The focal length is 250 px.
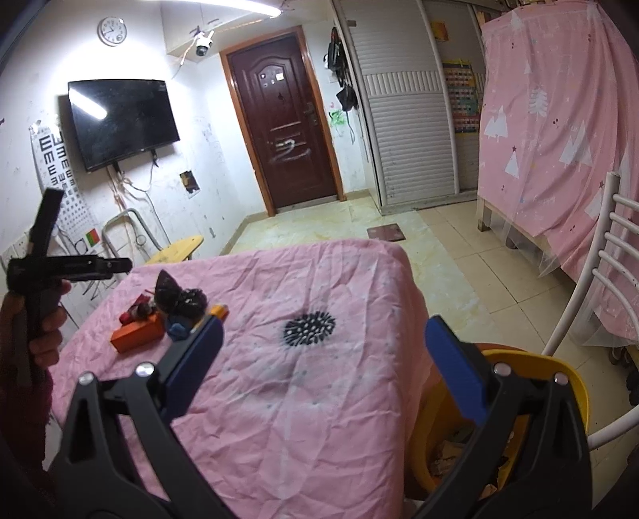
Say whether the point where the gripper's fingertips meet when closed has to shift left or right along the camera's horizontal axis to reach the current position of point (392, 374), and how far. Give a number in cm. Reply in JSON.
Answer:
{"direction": "right", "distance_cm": 5.1}

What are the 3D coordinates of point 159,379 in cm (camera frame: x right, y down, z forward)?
(-5.3, 4.1, 5.9)

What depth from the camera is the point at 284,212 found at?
277.6 cm

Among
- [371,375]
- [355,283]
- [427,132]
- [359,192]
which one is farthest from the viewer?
[359,192]

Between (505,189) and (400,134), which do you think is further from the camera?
(400,134)

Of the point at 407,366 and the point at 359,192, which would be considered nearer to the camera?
the point at 407,366

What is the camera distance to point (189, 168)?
1749mm

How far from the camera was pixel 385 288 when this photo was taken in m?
0.246

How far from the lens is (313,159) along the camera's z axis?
2509 mm

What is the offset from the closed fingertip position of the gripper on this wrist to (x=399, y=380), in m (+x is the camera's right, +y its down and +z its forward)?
(0.057, 0.061, 0.034)

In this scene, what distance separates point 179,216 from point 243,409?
1768mm

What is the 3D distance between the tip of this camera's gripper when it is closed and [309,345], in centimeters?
8.7

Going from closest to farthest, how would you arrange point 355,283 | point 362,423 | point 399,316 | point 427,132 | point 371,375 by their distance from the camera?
1. point 362,423
2. point 371,375
3. point 399,316
4. point 355,283
5. point 427,132

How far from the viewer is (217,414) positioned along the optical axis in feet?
0.504

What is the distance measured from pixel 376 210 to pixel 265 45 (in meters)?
2.122

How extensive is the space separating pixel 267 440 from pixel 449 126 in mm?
2242

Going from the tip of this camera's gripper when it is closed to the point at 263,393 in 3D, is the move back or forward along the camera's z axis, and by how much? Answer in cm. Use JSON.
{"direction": "forward", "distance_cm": 3.9}

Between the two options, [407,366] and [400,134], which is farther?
[400,134]

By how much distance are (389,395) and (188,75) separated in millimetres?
2767

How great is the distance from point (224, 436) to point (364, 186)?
266.9 centimetres

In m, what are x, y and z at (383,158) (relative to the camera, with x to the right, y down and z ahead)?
(0.489, -0.761, 1.870)

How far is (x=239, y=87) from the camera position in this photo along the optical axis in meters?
2.073

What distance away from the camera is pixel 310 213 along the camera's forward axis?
257.4cm

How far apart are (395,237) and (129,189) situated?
5.944 feet

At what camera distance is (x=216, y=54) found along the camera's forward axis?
180.0 cm

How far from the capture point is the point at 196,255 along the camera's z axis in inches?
67.30

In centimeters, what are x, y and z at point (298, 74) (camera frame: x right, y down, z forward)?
(-26.3, -183.3, 204.5)
